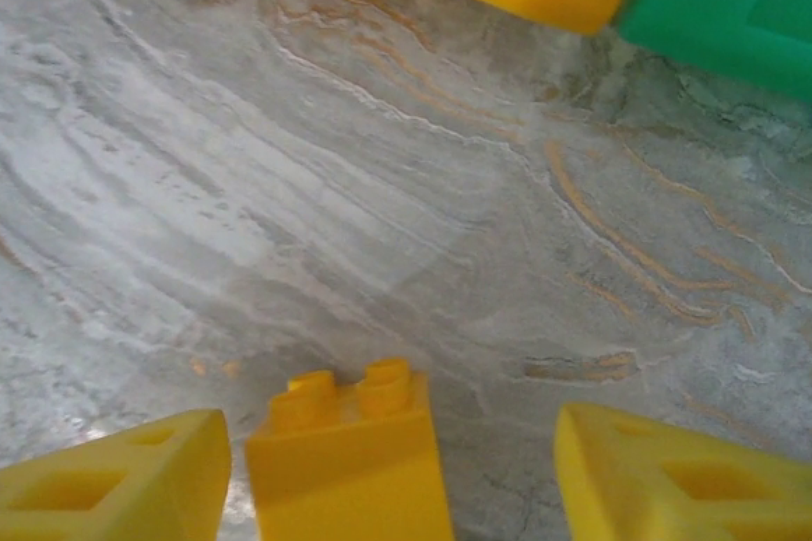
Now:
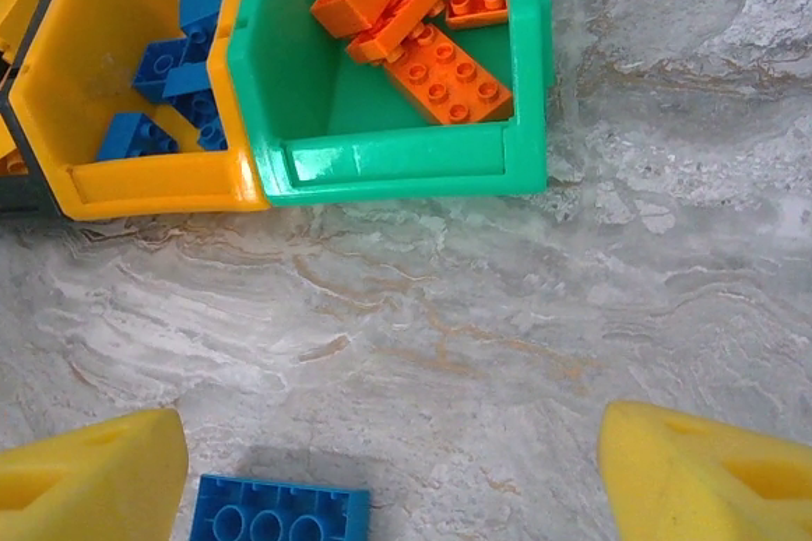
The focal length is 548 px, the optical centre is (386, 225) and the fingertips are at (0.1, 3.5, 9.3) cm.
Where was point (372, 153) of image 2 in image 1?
out of view
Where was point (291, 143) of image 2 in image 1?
out of view
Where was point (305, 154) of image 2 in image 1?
out of view
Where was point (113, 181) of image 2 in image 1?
out of view
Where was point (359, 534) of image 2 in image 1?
out of view
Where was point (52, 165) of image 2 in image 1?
out of view
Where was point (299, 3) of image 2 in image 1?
out of view
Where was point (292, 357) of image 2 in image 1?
[510, 361]
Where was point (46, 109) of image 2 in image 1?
out of view
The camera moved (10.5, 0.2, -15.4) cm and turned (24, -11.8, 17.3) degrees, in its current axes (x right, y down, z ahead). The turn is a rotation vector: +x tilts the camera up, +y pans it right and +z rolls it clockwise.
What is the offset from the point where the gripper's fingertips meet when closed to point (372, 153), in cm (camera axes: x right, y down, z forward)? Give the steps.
Match in image 1: out of view, so can't triangulate
Depth ≈ 22.2 cm
Right of the camera = (x - centre x) * depth / focal length = (372 - 386) * 22.2 / 548 = -0.6 cm
Down from the camera = (y - centre y) * depth / focal length = (153 - 225) * 22.2 / 548 = -2.9 cm
From the fingertips = (right, down, depth) - fingertips = (-0.6, -2.9, 22.2) - (0.1, 3.5, 9.3) = (-0.7, -6.4, 12.9) cm
Between the fingers? no
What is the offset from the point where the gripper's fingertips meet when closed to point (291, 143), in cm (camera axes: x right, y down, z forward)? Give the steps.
Match in image 1: out of view, so can't triangulate
Depth ≈ 23.0 cm
Right of the camera = (x - centre x) * depth / focal length = (291 - 386) * 23.0 / 548 = -4.0 cm
Down from the camera = (y - centre y) * depth / focal length = (143 - 225) * 23.0 / 548 = -3.4 cm
From the fingertips = (right, down, depth) - fingertips = (-4.0, -3.4, 23.0) - (0.1, 3.5, 9.3) = (-4.1, -6.9, 13.7) cm
Between the fingers? no
